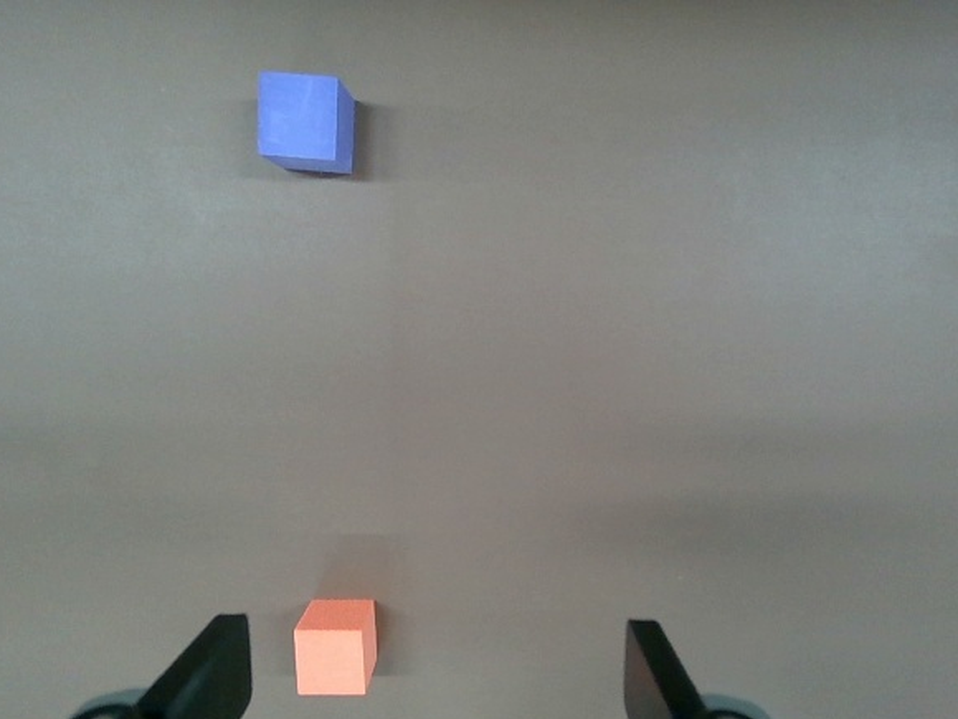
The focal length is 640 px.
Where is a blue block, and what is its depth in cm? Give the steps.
Position in the image: (304, 108)
Opposite edges: (304, 170), (307, 74)
Size in pixels = √((307 − 304)² + (170 − 74)²) = 96 px
Real size ≈ 6.9 cm
Distance from the camera = focal length × real size / size in pixels = 640 × 6.9 / 96 = 46.0 cm
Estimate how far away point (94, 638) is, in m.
0.618
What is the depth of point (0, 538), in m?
0.599
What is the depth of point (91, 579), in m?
0.607
